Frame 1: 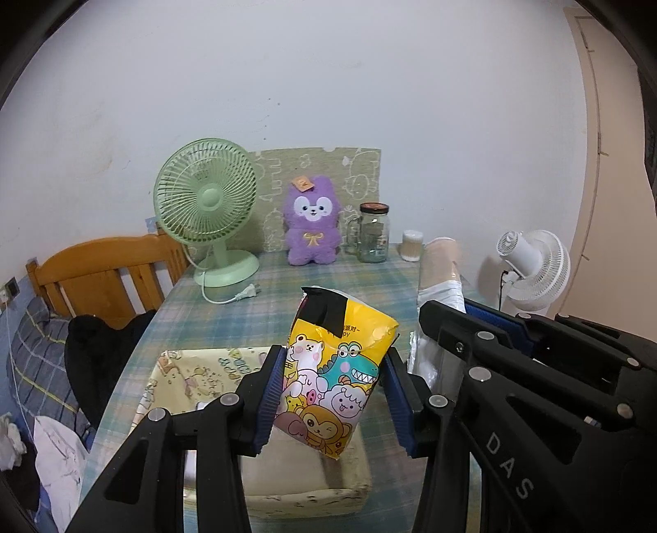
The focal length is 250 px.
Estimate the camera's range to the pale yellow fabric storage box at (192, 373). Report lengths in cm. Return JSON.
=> {"answer_cm": 23.8}
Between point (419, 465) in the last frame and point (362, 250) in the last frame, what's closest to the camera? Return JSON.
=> {"answer": "point (419, 465) in the last frame"}
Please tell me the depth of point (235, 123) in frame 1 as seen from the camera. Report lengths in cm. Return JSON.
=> {"answer_cm": 50.2}
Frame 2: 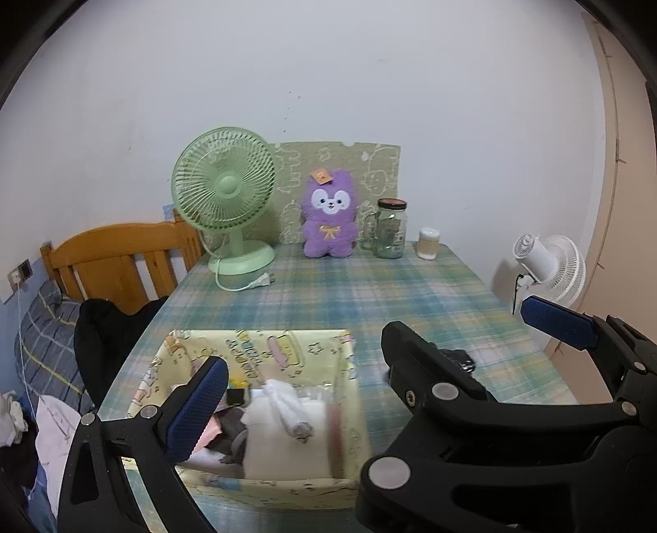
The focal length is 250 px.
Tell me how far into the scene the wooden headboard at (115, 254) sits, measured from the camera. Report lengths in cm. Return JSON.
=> {"answer_cm": 62.6}
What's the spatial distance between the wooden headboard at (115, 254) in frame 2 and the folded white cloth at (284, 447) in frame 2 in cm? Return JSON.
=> {"answer_cm": 86.8}
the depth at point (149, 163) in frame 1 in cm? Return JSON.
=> {"answer_cm": 49.6}
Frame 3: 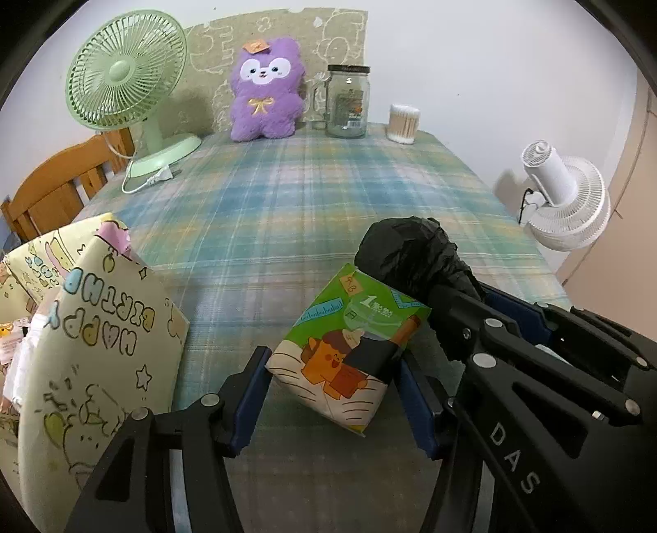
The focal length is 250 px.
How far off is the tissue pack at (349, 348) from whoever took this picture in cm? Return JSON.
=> {"answer_cm": 10.6}
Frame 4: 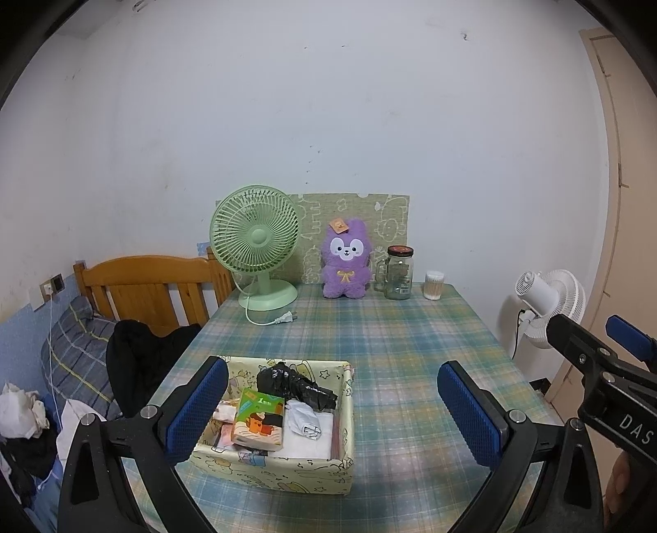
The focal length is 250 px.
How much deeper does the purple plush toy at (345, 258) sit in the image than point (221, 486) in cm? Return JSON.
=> {"answer_cm": 45.0}
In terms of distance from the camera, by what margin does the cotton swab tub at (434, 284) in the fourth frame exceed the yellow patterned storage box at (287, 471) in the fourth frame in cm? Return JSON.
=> {"answer_cm": 47.0}
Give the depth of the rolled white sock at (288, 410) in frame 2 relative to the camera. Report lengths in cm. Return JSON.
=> {"answer_cm": 18.9}
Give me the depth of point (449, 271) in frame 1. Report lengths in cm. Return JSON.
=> {"answer_cm": 12.5}
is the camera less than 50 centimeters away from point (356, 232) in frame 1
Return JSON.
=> {"answer": false}
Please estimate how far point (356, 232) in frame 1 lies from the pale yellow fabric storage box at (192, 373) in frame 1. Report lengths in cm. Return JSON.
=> {"answer_cm": 55.1}
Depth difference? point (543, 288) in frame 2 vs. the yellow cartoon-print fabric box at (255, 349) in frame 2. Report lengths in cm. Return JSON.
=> {"answer_cm": 33.9}
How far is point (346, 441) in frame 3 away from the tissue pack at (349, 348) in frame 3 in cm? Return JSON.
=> {"answer_cm": 5.6}
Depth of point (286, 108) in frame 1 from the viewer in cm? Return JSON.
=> {"answer_cm": 50.2}
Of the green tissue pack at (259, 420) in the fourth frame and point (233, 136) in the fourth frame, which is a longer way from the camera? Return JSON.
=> {"answer": "point (233, 136) in the fourth frame"}
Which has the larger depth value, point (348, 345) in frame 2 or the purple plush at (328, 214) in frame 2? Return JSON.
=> {"answer": "purple plush at (328, 214) in frame 2"}
